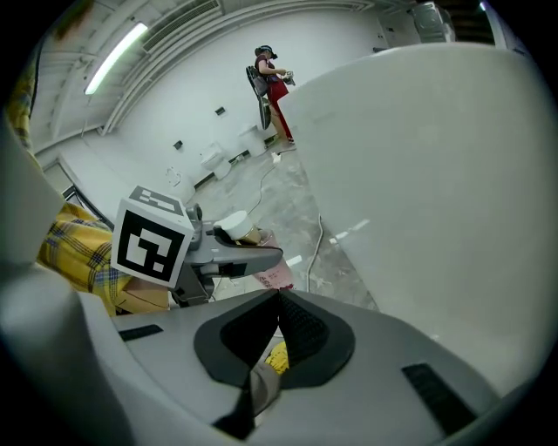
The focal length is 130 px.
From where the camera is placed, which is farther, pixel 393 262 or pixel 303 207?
pixel 303 207

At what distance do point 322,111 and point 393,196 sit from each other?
0.17 m

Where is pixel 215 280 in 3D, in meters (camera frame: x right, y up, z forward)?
(-0.386, -0.336, 0.713)

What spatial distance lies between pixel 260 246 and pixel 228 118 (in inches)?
114.66

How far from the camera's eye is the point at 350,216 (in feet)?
1.01

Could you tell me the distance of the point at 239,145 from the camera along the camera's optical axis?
2.41 m

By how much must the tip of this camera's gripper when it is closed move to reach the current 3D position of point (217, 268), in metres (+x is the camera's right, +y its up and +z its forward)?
(-0.059, 0.006, 0.022)

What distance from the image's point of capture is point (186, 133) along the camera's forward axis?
1.98m

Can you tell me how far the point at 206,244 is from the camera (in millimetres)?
136

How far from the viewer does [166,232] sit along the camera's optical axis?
0.271 feet

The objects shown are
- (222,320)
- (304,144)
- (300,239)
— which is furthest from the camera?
(300,239)

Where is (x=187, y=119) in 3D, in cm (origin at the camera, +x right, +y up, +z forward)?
(-178.5, 201.0, 181.8)

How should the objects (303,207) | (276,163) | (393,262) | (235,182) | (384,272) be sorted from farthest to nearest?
(235,182), (276,163), (303,207), (384,272), (393,262)

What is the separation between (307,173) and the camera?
0.51m

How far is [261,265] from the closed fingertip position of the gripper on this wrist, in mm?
52

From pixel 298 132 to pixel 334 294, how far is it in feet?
1.81

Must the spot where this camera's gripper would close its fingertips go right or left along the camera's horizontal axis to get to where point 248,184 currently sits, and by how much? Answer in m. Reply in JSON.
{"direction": "left", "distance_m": 0.341}

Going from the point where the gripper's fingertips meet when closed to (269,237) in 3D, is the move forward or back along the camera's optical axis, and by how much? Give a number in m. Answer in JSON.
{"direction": "forward", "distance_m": 0.081}

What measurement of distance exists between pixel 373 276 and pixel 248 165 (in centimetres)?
209.4

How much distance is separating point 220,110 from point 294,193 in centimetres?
246.1

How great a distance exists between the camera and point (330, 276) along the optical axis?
486mm

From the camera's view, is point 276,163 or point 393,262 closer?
point 393,262

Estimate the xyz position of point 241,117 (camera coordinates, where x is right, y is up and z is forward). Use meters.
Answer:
(-0.727, 2.047, 2.058)

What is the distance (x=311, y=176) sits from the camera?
0.46 m

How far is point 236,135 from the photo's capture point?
7.436 ft

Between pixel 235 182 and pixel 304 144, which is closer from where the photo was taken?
pixel 304 144

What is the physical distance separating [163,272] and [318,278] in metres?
0.52
